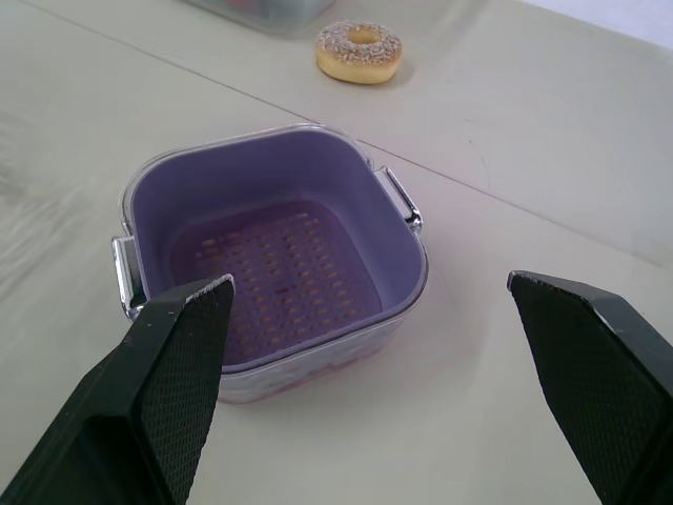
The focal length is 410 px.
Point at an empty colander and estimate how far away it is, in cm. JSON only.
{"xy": [283, 200], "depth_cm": 30.2}
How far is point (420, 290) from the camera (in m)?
0.201
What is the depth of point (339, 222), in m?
0.298
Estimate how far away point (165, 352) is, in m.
0.063
